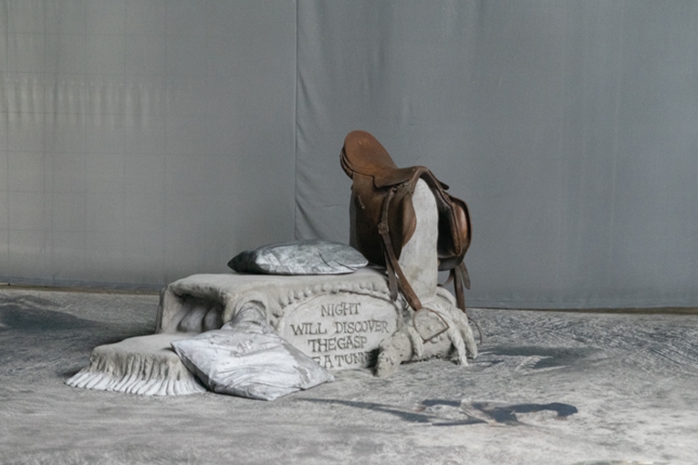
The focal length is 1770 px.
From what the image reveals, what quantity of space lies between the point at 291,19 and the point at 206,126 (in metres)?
0.85

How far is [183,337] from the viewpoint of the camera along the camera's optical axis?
5980mm

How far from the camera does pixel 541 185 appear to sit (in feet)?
34.3

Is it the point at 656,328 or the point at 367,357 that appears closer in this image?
the point at 367,357

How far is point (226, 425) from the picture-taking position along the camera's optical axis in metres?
4.54

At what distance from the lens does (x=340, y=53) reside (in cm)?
1055

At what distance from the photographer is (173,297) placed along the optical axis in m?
6.43

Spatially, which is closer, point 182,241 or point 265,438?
point 265,438

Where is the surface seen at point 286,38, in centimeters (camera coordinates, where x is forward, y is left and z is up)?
(1064, 37, 117)

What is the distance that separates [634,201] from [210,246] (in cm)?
259

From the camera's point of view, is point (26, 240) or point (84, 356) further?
point (26, 240)

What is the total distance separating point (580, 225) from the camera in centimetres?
1050

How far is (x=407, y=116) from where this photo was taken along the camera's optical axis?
10492mm

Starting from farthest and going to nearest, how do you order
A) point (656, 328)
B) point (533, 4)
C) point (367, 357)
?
1. point (533, 4)
2. point (656, 328)
3. point (367, 357)

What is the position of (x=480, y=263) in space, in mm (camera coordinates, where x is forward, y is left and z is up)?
(10523, -781, -187)

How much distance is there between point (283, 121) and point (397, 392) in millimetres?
5193

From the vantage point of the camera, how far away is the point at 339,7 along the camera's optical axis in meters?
10.5

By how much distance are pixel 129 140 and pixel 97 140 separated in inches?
8.2

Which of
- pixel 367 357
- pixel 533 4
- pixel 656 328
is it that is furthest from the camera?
pixel 533 4

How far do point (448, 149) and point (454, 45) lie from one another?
0.62 metres

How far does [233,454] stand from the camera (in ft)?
13.1

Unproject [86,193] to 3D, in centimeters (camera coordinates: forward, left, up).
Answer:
(1109, 165, 24)

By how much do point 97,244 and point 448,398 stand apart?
5929 millimetres
